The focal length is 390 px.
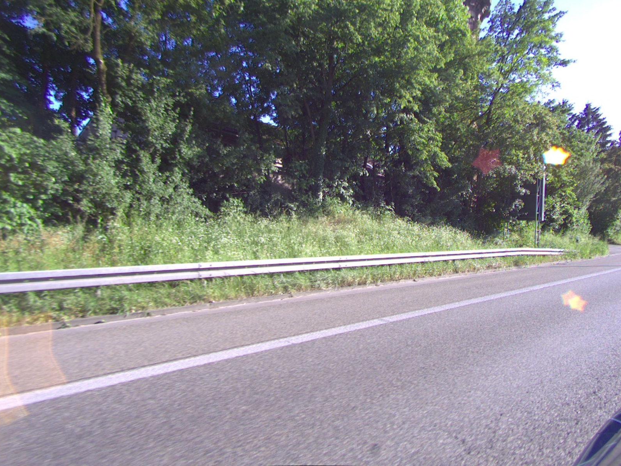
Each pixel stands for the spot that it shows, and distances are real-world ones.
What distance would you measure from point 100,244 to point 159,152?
3466mm

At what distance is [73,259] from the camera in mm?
8718

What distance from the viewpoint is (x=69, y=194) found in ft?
33.3

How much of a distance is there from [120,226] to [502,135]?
19013mm

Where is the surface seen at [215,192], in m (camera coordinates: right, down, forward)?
(-3.58, -1.48, 14.59)

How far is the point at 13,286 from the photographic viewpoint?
6.04 meters

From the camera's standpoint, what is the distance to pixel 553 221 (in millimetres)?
30521

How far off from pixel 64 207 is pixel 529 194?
950 inches

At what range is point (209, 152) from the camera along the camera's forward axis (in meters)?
13.5

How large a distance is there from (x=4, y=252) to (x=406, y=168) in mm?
16445

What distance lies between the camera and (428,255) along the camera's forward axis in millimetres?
13229

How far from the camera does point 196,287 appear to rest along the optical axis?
785 cm

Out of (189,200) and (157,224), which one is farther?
(189,200)

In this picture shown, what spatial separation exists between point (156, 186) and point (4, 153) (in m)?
3.59

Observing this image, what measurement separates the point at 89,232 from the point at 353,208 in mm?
10909

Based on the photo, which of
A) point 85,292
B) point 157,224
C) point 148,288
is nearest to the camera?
point 85,292

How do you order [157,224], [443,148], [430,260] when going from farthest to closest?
1. [443,148]
2. [430,260]
3. [157,224]

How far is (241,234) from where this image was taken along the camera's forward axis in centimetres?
1152

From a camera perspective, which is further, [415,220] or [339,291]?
[415,220]

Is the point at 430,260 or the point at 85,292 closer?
the point at 85,292

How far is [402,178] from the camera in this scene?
62.6ft

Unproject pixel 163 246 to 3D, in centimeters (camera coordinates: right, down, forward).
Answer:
(-376, 32, 990)

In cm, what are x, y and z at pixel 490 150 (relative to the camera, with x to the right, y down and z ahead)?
(1075, -473, 2286)
